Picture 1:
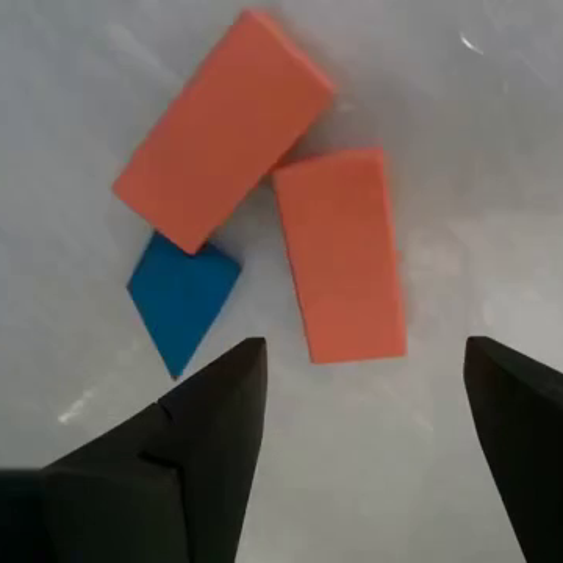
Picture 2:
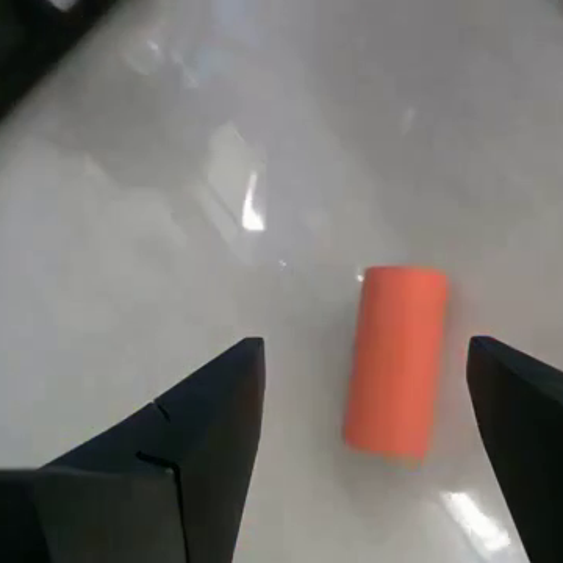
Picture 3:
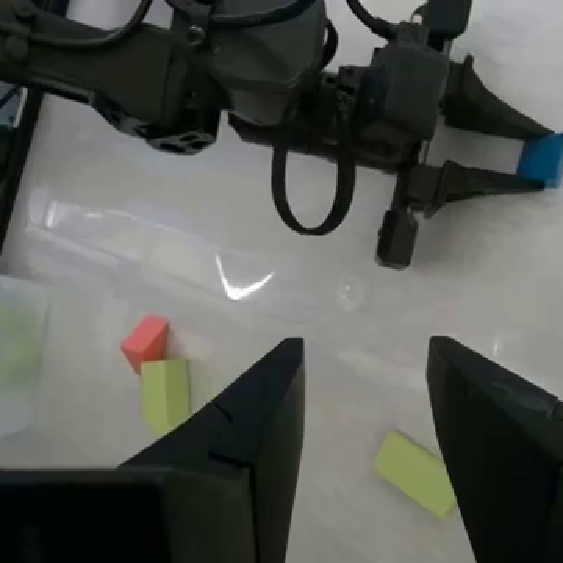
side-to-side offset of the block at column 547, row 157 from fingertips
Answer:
13.1 cm to the right
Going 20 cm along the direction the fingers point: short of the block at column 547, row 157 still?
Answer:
yes
